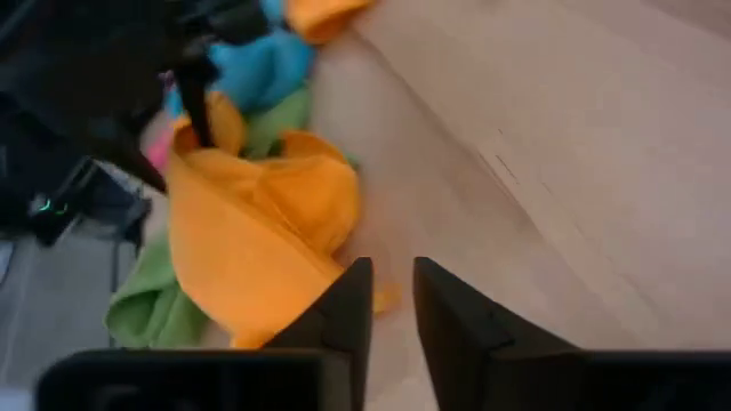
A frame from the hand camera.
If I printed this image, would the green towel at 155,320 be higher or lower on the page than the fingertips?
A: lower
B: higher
A
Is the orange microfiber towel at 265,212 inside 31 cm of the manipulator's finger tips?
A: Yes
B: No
A
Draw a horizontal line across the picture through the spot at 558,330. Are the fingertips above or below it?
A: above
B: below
A
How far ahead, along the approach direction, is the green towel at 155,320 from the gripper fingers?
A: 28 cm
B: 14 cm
B
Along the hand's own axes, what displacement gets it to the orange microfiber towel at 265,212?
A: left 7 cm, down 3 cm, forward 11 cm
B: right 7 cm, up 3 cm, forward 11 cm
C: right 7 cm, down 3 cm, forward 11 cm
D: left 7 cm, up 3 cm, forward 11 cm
A
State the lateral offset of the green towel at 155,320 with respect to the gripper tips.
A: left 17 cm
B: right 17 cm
A
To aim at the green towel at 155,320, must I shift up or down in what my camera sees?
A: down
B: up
A
